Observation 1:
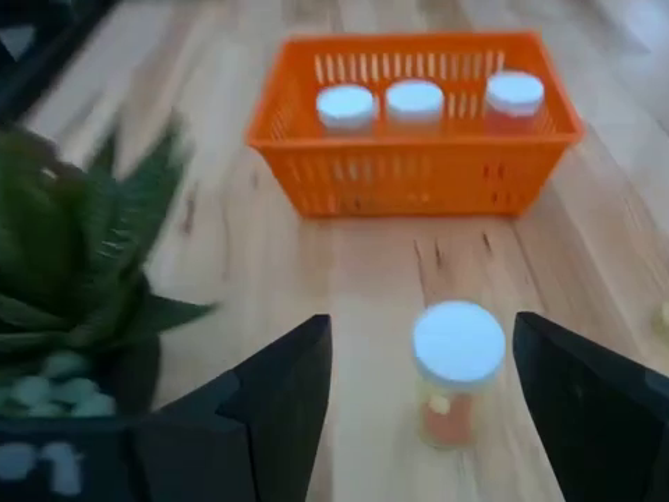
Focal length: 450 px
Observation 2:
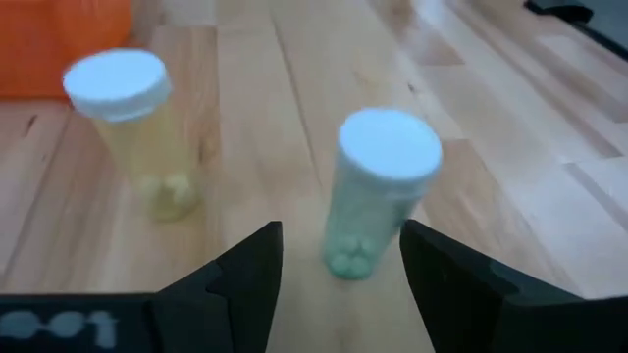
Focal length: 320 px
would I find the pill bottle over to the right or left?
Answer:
Left
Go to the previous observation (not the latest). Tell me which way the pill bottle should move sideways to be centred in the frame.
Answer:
Left
